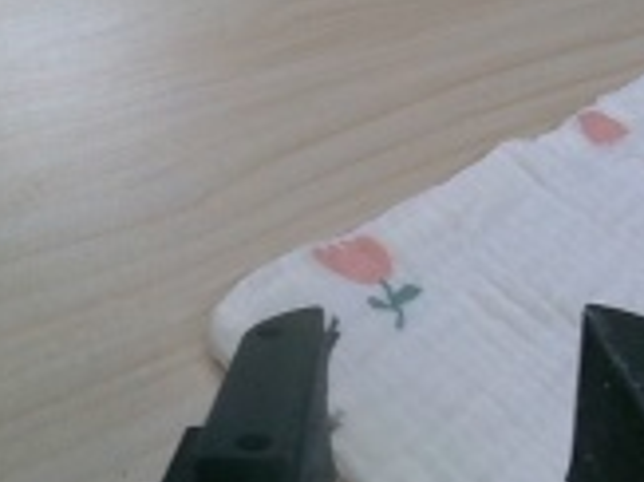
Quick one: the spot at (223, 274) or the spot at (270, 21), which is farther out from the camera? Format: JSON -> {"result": "spot at (270, 21)"}
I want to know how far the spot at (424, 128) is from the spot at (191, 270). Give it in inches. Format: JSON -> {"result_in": 3.4}
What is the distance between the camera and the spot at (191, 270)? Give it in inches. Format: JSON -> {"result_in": 7.8}
